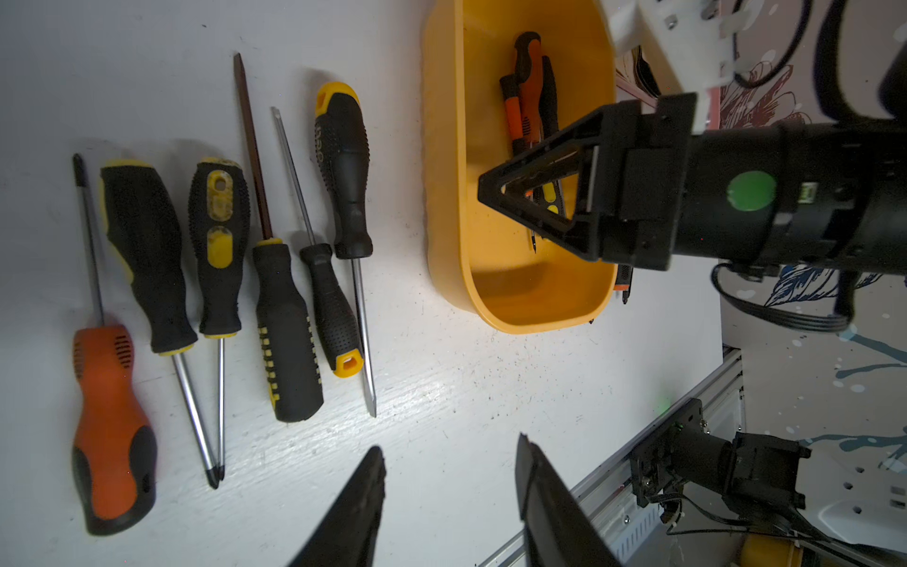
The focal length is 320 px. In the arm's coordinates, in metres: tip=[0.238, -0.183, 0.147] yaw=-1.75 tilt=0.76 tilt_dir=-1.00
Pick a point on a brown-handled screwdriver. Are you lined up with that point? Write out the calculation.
Brown-handled screwdriver: at (285, 327)
Going straight down, the gripper lands at: (342, 373)
Gap right in the image ≈ -0.030 m
Gap up in the image ≈ 0.028 m
Image right, in the arm's axes = (cos(yaw), sin(yaw)) = (cos(-1.75), sin(-1.75)) = (-0.178, -0.984)
Image up, in the arm's axes = (-sin(yaw), cos(yaw)) = (0.984, -0.178)
Move = gap right × image right + gap up × image up = -0.030 × (-0.178, -0.984) + 0.028 × (0.984, -0.178) = (0.033, 0.025) m
Goal = tip + move = (0.238, -0.183) + (0.033, 0.025) = (0.271, -0.158) m
Distance to move = √(0.033² + 0.025²) = 0.041 m
Lined up (within 0.02 m)? 0.041 ≥ 0.02, so no
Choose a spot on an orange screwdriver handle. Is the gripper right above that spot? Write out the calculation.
Orange screwdriver handle: at (115, 445)
Going straight down, the gripper lands at: (342, 373)
Gap right in the image ≈ -0.095 m
Gap up in the image ≈ -0.015 m
Image right, in the arm's axes = (cos(yaw), sin(yaw)) = (cos(-1.75), sin(-1.75)) = (-0.178, -0.984)
Image up, in the arm's axes = (-sin(yaw), cos(yaw)) = (0.984, -0.178)
Move = gap right × image right + gap up × image up = -0.095 × (-0.178, -0.984) + (-0.015) × (0.984, -0.178) = (0.002, 0.096) m
Goal = tip + move = (0.238, -0.183) + (0.002, 0.096) = (0.240, -0.087) m
Distance to move = √(0.002² + 0.096²) = 0.096 m
Lined up (within 0.02 m)? 0.096 ≥ 0.02, so no
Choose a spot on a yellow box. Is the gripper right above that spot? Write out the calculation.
Yellow box: at (530, 292)
Going straight down, the gripper lands at: (342, 373)
Gap right in the image ≈ 0.173 m
Gap up in the image ≈ 0.042 m
Image right, in the arm's axes = (cos(yaw), sin(yaw)) = (cos(-1.75), sin(-1.75)) = (-0.178, -0.984)
Image up, in the arm's axes = (-sin(yaw), cos(yaw)) = (0.984, -0.178)
Move = gap right × image right + gap up × image up = 0.173 × (-0.178, -0.984) + 0.042 × (0.984, -0.178) = (0.011, -0.178) m
Goal = tip + move = (0.238, -0.183) + (0.011, -0.178) = (0.249, -0.361) m
Distance to move = √(0.011² + (-0.178)²) = 0.178 m
Lined up (within 0.02 m)? 0.178 ≥ 0.02, so no
